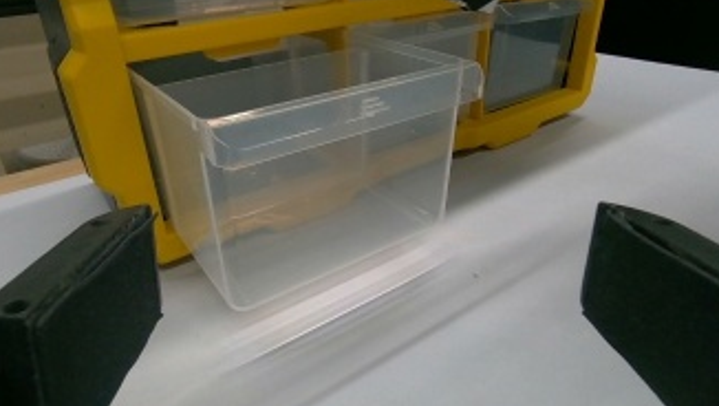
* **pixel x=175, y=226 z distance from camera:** 22.9 cm
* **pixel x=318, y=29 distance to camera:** 25.0 cm
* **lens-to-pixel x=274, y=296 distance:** 20.2 cm
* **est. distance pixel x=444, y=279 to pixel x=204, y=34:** 16.4 cm
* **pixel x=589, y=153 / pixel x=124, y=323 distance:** 36.6 cm
